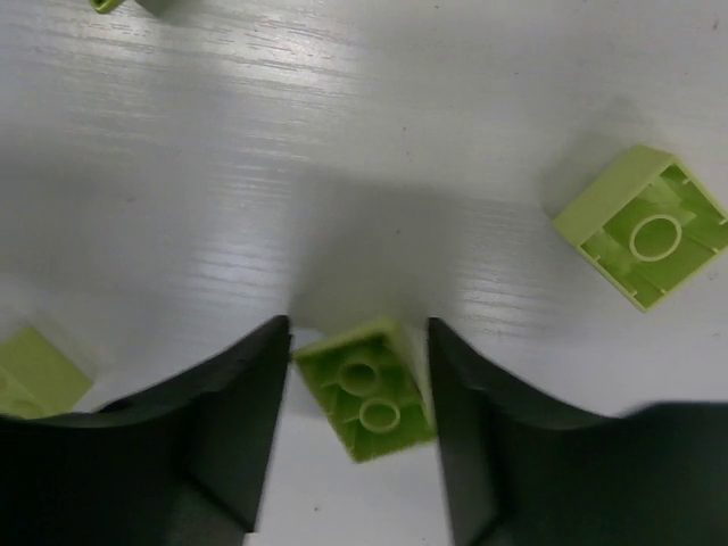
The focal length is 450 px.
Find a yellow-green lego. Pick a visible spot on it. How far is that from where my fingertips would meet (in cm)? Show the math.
Where the fingertips would meet: pixel (356, 327), depth ≈ 14.9 cm
Yellow-green lego: pixel (645, 224), depth ≈ 11.9 cm
Forward = object depth - fingertip depth = 11.9 - 14.9 = -3.0 cm
Right of the fingertips ≈ 7.9 cm
Down from the fingertips ≈ -3.1 cm
Total distance = √(forward² + right² + down²) = √((-3.0)² + 7.9² + (-3.1)²) = 9.0 cm
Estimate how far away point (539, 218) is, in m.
0.136
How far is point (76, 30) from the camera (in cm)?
11.8
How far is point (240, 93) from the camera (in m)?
0.124
